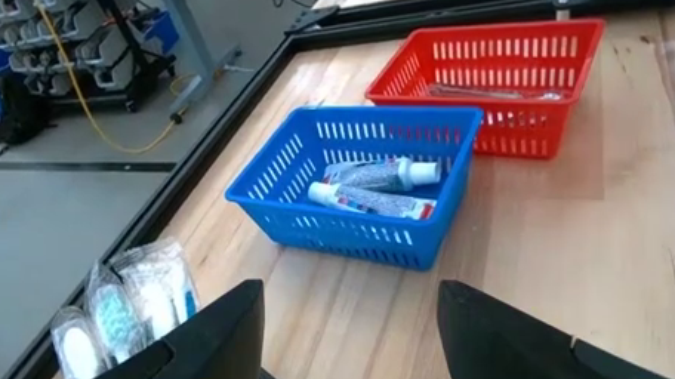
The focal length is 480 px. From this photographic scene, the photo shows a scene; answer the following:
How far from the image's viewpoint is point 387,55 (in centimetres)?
56.1

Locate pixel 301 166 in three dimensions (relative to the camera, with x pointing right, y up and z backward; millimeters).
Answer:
(-31, 19, -397)

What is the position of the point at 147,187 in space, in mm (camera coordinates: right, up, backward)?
(-904, 11, -2226)

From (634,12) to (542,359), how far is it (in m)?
0.52

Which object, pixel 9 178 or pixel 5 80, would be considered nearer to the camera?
pixel 9 178

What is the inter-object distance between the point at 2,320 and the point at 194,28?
1.87m

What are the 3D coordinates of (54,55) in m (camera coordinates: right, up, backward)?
(-1.739, 0.821, -2.879)

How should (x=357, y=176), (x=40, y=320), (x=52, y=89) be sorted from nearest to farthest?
1. (x=357, y=176)
2. (x=40, y=320)
3. (x=52, y=89)

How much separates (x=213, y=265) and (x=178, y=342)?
305mm

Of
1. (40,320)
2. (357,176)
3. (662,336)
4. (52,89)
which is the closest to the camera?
(662,336)

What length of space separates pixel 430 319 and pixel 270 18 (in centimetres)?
350.9

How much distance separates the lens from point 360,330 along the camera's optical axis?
287mm

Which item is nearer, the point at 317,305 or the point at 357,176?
the point at 317,305

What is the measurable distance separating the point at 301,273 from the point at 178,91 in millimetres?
2913

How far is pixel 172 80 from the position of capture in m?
3.15

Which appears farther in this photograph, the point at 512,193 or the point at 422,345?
the point at 512,193

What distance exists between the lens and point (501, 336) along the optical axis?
3.03 inches

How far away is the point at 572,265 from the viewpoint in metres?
0.28

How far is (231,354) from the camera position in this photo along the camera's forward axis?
0.252 ft

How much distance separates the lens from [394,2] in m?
0.63

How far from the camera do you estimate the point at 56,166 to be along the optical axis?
2.67 metres

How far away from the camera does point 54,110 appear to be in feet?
10.61

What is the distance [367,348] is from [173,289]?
116 mm
